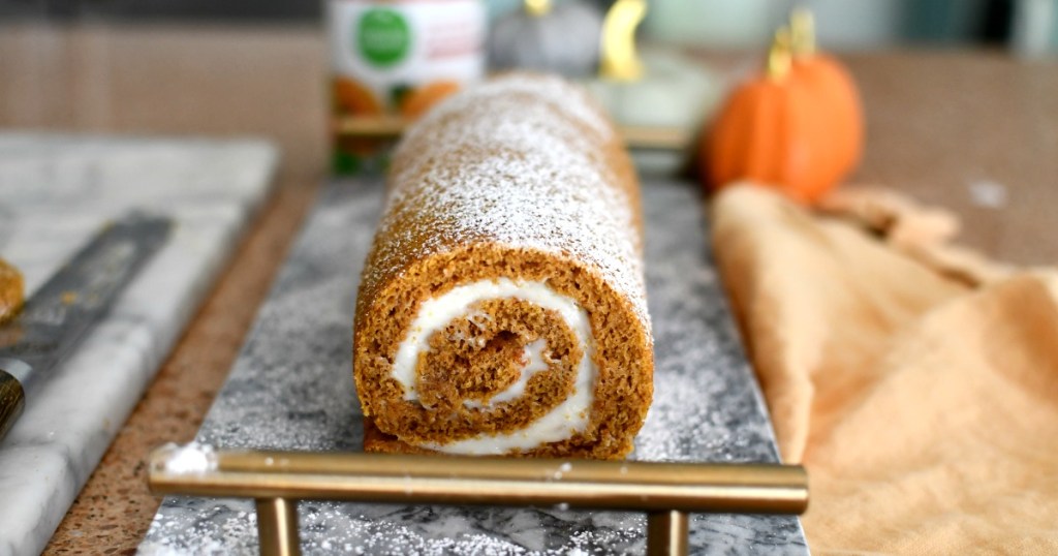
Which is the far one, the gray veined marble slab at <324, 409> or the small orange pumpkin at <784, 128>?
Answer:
The small orange pumpkin.
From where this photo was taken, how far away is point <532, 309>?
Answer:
Approx. 50 cm.
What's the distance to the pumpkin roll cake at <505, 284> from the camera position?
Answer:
Approx. 50 cm.
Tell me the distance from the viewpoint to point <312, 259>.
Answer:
Approx. 68 cm.
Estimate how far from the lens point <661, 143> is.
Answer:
Approx. 81 cm.
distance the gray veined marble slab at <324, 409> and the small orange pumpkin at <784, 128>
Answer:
Approx. 33 cm.
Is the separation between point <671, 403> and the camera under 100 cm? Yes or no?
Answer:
Yes.
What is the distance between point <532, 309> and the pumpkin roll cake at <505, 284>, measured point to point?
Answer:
Approx. 1 cm.
